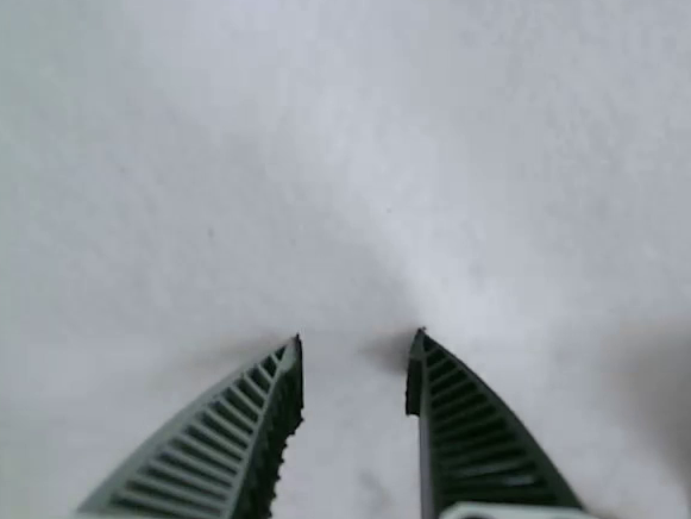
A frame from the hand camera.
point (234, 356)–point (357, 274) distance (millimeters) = 35
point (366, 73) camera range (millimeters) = 119
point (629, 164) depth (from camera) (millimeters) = 123
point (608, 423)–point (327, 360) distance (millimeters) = 70
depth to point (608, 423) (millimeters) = 132
